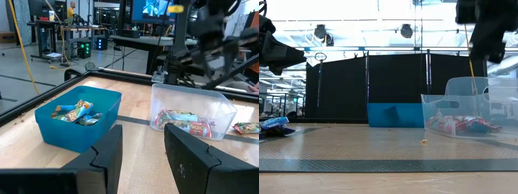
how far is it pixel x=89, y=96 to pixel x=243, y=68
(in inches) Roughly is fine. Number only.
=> 23
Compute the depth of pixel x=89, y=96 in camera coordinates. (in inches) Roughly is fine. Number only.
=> 18
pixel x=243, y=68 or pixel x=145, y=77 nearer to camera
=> pixel x=243, y=68
